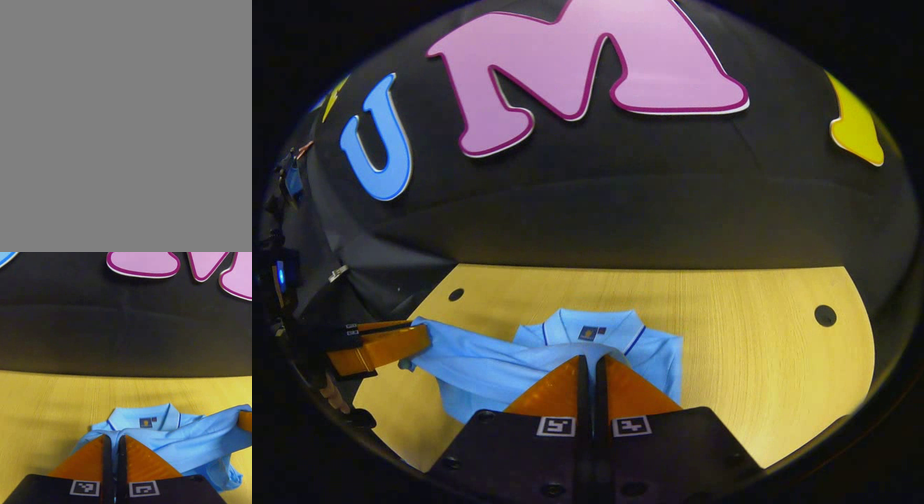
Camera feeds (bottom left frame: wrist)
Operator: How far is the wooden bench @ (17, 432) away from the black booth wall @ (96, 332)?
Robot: 30 cm
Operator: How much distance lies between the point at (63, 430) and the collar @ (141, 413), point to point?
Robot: 18 cm
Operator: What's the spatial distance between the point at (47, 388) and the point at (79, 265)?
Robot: 35 cm
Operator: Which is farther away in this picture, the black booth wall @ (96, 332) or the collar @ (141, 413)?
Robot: The collar
